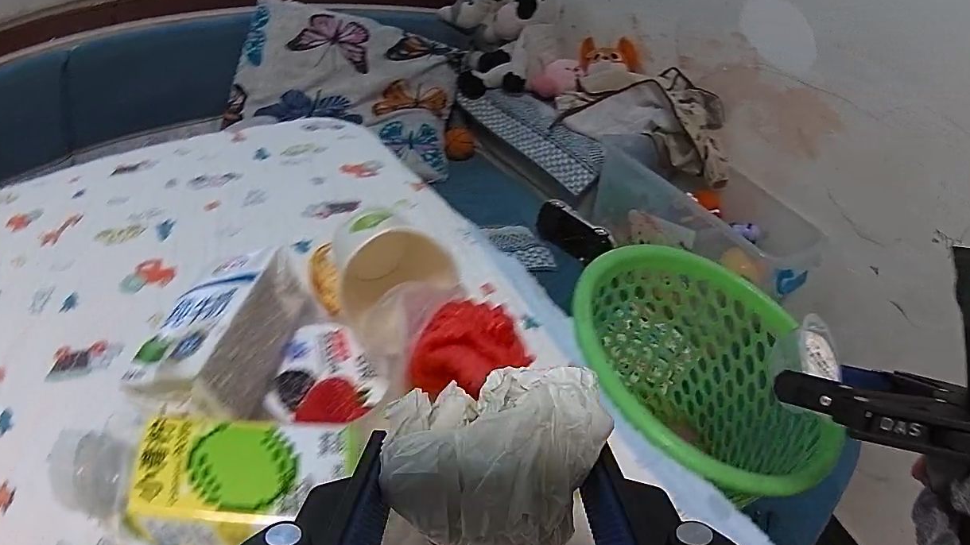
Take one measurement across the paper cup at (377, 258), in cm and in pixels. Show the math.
Real size ≈ 5.2 cm
Opposite edges: (338, 274), (432, 237)
Apparent size = √((432 - 338)² + (274 - 237)²) = 101 px
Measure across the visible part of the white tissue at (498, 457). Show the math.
Real size ≈ 4.6 cm
Opposite edges: (384, 445), (589, 468)
Apparent size = √((589 - 384)² + (468 - 445)²) = 206 px
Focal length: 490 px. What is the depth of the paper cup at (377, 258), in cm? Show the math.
Distance from the camera = focal length × real size / apparent size = 490 × 5.2 / 101 = 25.2 cm
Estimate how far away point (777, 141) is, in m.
0.85
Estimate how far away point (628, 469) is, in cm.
26.9
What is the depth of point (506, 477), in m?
0.10
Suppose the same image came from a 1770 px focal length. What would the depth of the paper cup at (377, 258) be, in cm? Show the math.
Distance from the camera = focal length × real size / apparent size = 1770 × 5.2 / 101 = 91.1 cm
